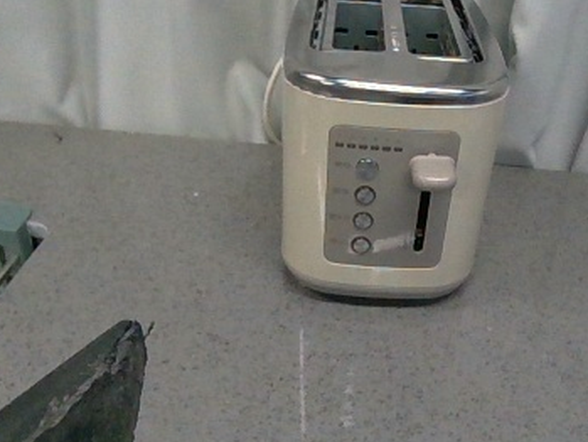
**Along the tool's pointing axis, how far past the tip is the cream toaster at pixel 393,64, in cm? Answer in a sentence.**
The approach depth from the fingertips to the cream toaster at pixel 393,64 is about 35.0 cm.

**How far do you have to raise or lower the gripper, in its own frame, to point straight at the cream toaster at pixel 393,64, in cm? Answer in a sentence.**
The gripper's vertical error to the cream toaster at pixel 393,64, expressed in its own frame, is 6.3 cm down.

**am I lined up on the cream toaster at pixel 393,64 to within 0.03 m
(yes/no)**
no

